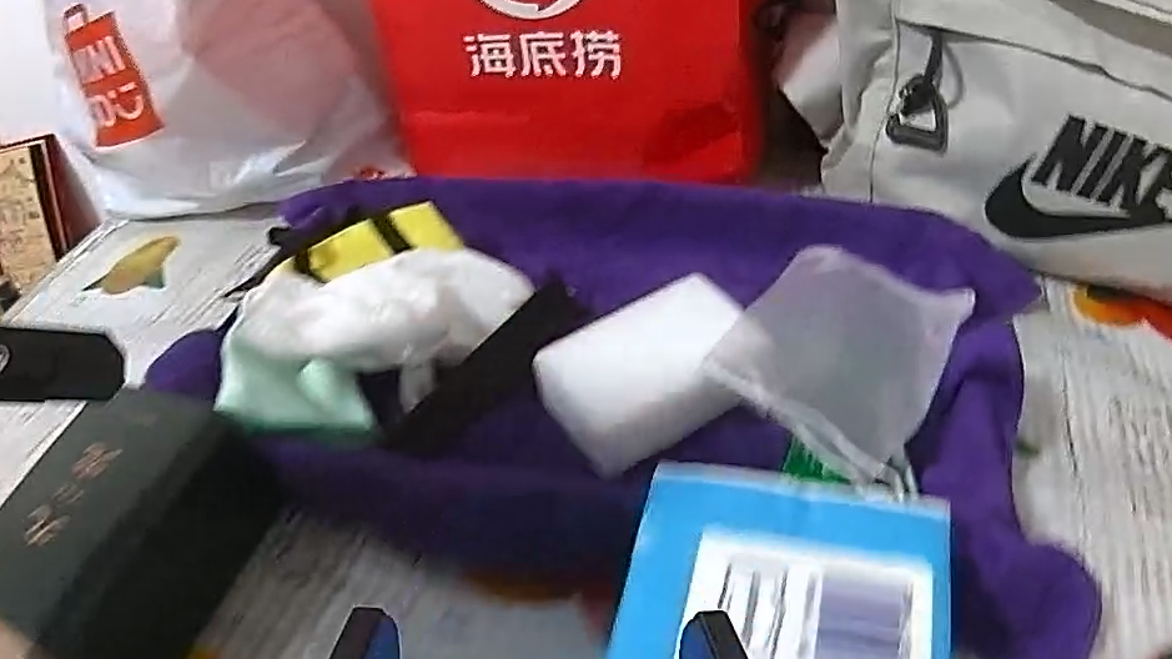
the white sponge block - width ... 2.8 inches.
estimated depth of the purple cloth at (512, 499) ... 9.8 inches.
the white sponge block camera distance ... 11.0 inches.
